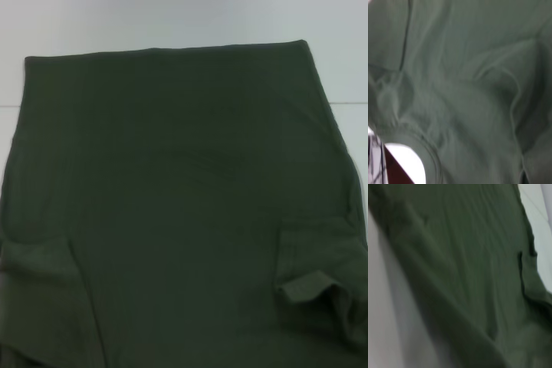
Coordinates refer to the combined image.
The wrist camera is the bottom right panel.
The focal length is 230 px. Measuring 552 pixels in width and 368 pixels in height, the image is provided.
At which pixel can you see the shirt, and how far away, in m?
[474,280], 0.331 m

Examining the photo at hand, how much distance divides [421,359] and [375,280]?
3.35 inches

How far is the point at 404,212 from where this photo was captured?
9.13 inches

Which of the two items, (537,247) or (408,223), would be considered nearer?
(408,223)

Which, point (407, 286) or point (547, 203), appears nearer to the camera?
point (407, 286)

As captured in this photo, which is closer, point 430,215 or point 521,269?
point 430,215

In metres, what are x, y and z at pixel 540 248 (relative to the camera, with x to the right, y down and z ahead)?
(0.252, -0.085, 0.729)

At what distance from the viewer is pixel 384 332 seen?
19.4cm

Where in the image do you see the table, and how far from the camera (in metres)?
[371,310], 0.187 metres

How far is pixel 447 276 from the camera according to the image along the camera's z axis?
27.7cm

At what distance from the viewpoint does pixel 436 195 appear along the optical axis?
0.30 metres

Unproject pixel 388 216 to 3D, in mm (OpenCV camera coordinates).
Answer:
(-66, -55, 222)

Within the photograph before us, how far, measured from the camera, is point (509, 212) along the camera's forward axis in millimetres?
536

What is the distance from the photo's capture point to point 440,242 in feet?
0.94

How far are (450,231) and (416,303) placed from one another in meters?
0.12

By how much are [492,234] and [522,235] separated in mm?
182

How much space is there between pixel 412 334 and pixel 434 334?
0.03 meters

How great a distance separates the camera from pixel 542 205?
0.96 m

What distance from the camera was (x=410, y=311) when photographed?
22.1 centimetres
